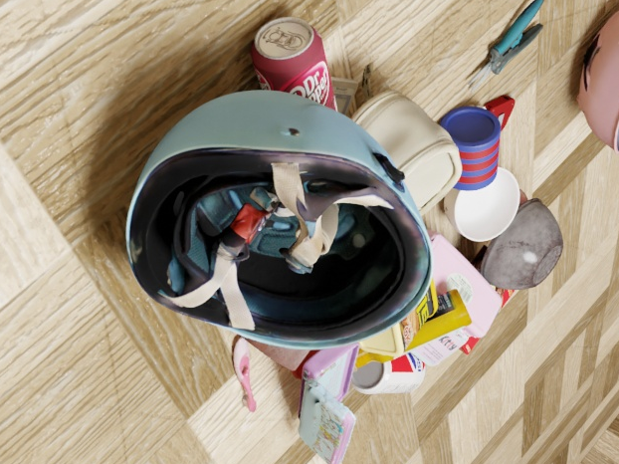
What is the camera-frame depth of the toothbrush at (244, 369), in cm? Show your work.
Edge pixels: (241, 336), (248, 410)
Physical size across the view ~ 8.7 cm
Size in pixels = sqrt((248 - 241)**2 + (410 - 336)**2) = 74 px
Focal length ~ 910 px
Distance from the camera = focal length * physical size / size in pixels = 910 * 8.7 / 74 = 107.0 cm
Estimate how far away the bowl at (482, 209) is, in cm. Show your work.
Edge pixels: (452, 224), (520, 190)
Physical size across the view ~ 10.4 cm
Size in pixels = sqrt((520 - 452)**2 + (224 - 190)**2) = 76 px
Distance from the camera = focal length * physical size / size in pixels = 910 * 10.4 / 76 = 124.5 cm
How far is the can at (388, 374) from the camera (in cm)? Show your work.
Edge pixels: (351, 384), (425, 370)
Physical size across the view ~ 10.8 cm
Size in pixels = sqrt((425 - 351)**2 + (384 - 370)**2) = 75 px
Distance from the camera = focal length * physical size / size in pixels = 910 * 10.8 / 75 = 131.0 cm
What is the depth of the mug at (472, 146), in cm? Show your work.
Edge pixels: (470, 105), (470, 190)
Physical size across the view ~ 10.7 cm
Size in pixels = 190 - 105 = 85 px
Distance from the camera = focal length * physical size / size in pixels = 910 * 10.7 / 85 = 114.6 cm
